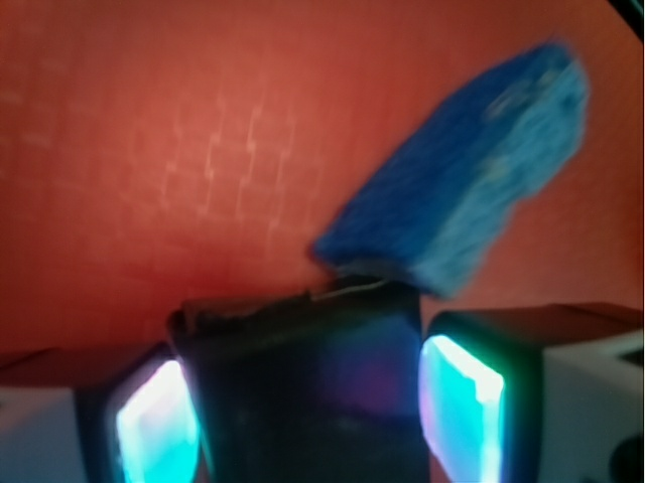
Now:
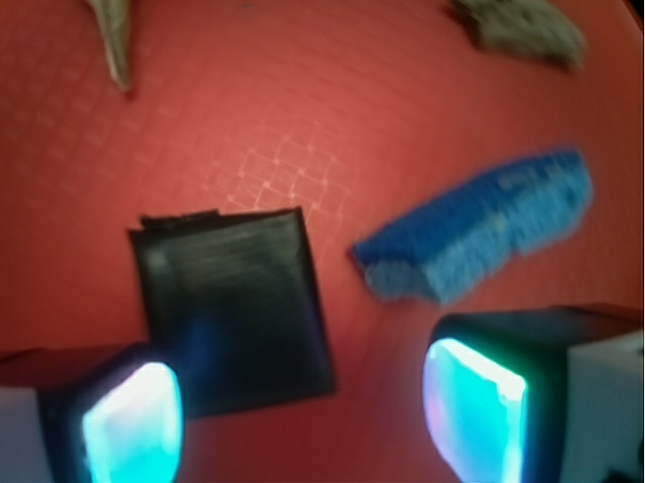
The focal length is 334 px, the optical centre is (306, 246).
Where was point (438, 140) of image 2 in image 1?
[389, 60]
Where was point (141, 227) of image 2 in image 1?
moved
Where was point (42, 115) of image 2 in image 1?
out of view
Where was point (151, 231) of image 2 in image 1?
moved
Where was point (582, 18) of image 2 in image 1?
out of view
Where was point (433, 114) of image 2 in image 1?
[376, 27]
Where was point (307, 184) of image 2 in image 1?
[228, 155]
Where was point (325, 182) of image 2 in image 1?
[250, 147]
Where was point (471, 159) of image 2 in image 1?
[434, 78]
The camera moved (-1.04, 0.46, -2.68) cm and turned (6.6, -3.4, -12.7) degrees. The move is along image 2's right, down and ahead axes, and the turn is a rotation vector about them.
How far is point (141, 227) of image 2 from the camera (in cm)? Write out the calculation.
Same point in image 1: it moved, so can't triangulate
Estimated depth ≈ 10.1 cm
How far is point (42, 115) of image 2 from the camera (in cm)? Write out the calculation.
Same point in image 1: out of view, so can't triangulate
Estimated depth ≈ 9.8 cm
